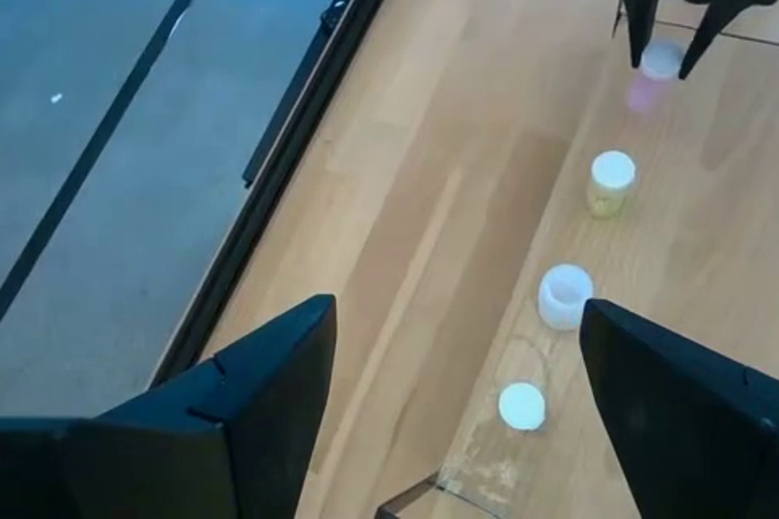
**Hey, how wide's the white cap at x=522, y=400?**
26 mm

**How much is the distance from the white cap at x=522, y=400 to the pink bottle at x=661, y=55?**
241 mm

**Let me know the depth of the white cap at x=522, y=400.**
304 mm

